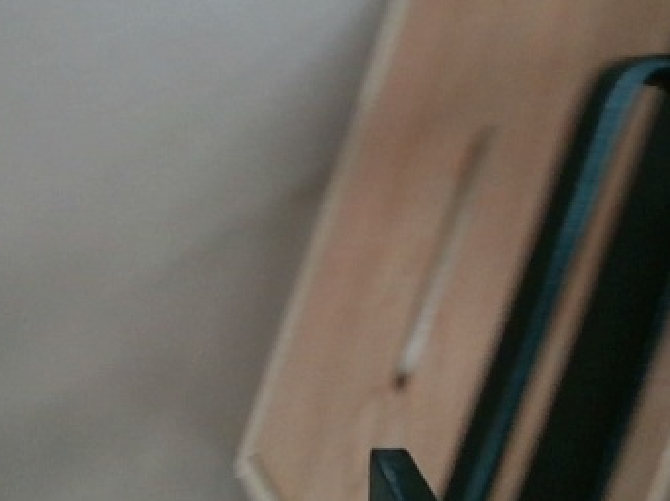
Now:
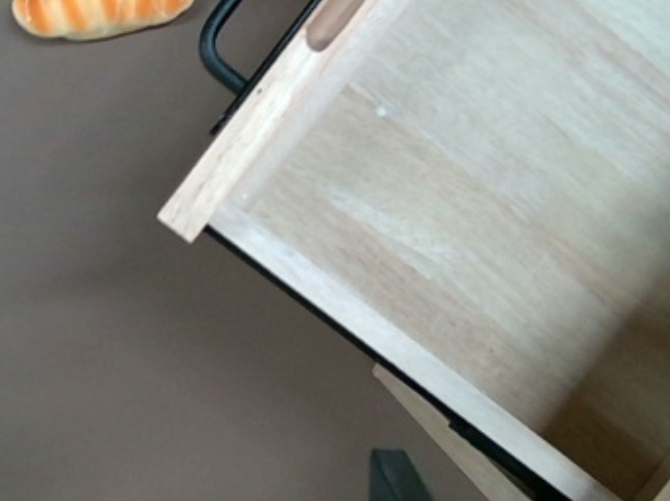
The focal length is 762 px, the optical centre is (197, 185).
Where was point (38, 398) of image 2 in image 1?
out of view
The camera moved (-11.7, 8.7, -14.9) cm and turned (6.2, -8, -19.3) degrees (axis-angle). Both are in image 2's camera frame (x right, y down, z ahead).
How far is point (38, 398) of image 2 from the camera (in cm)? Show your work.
In image 1: out of view, so can't triangulate
Depth ≈ 58.3 cm
